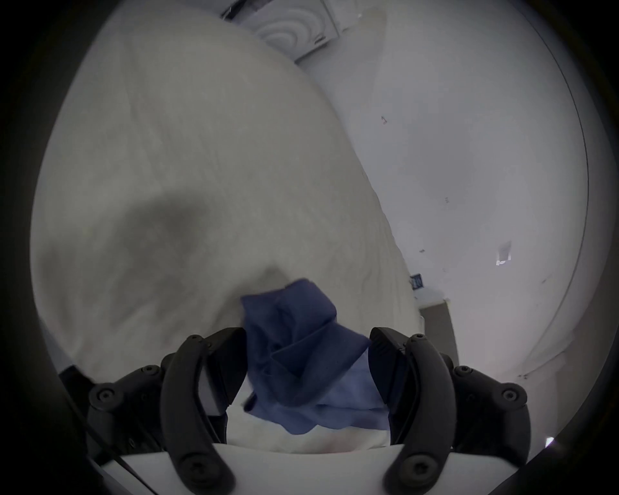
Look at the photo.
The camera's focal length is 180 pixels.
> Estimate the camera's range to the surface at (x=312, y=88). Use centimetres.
59 cm
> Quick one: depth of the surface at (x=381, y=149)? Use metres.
0.98 m
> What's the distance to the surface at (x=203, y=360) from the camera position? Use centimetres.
6 cm
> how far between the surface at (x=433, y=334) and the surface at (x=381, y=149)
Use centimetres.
143 cm
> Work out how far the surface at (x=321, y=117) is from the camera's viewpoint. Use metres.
0.49 m
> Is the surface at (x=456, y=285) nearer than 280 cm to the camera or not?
yes
